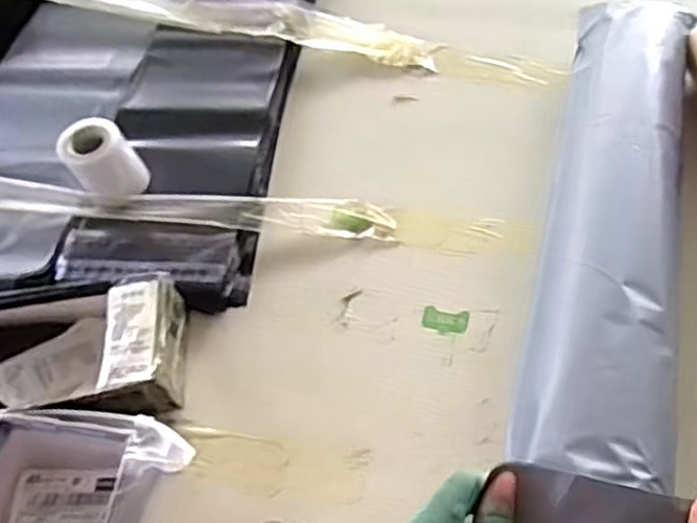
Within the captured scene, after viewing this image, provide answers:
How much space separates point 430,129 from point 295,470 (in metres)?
0.36

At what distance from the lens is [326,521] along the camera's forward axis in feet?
1.74

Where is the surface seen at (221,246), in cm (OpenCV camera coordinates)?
(-10.8, -1.3, 66.3)

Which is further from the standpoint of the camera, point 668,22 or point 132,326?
point 668,22

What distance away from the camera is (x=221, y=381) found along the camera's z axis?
61.1 cm

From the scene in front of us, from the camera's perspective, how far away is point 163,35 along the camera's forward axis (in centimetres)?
81.9

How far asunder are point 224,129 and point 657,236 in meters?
0.43

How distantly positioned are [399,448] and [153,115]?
418 millimetres

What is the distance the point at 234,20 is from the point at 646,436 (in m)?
0.62

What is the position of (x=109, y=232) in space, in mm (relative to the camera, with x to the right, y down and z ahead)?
(-205, -24, 679)

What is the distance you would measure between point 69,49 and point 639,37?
0.60m

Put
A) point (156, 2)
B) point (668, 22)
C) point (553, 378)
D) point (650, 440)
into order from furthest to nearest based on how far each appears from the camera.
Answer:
point (156, 2)
point (668, 22)
point (553, 378)
point (650, 440)

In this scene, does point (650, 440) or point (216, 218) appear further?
point (216, 218)

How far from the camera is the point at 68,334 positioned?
0.64m

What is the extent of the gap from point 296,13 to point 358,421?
46.6 cm

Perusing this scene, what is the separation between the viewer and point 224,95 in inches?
29.83

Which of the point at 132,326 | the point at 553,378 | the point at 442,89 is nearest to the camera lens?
the point at 553,378

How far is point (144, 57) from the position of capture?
2.654ft

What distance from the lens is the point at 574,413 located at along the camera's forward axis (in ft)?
1.45

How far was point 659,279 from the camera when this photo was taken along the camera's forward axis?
19.57 inches

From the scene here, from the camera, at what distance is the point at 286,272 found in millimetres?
655

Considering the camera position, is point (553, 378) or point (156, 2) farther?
point (156, 2)

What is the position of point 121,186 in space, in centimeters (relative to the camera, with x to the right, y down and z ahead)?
(-19.8, -6.6, 69.3)
